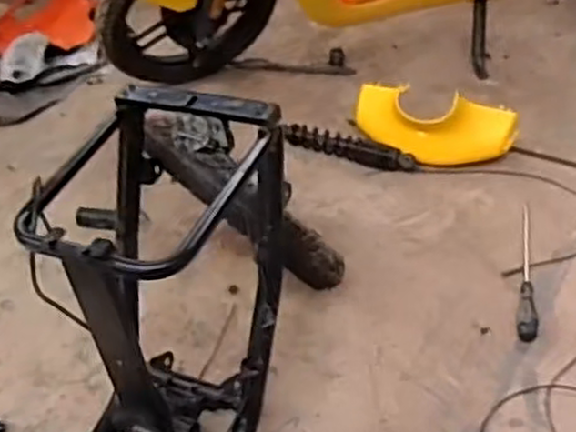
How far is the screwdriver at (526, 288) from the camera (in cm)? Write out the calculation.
Opposite edges: (527, 205), (527, 342)
Physical size parallel to the image plane ~ 22.1 cm
Apparent size = 342 - 205 = 137 px
Focal length ~ 730 px
Depth = focal length * physical size / apparent size = 730 * 22.1 / 137 = 117.8 cm
